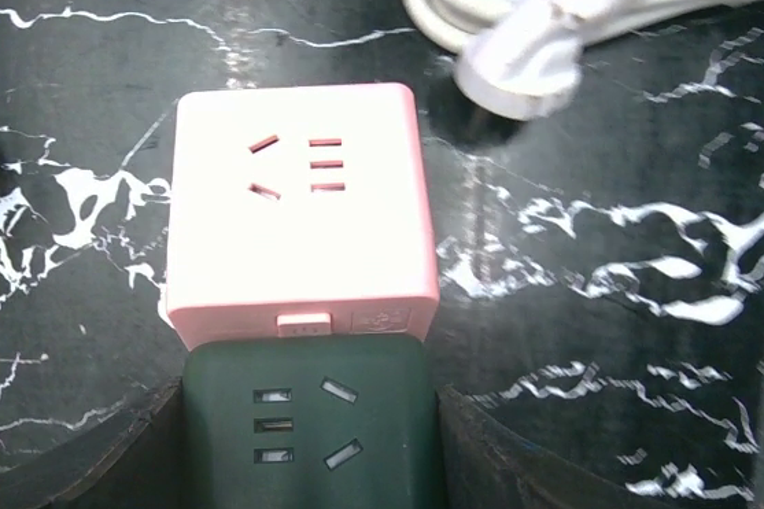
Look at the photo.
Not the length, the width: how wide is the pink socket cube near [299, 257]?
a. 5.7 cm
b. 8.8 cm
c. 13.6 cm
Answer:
a
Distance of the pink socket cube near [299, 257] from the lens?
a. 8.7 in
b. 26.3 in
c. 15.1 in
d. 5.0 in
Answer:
d
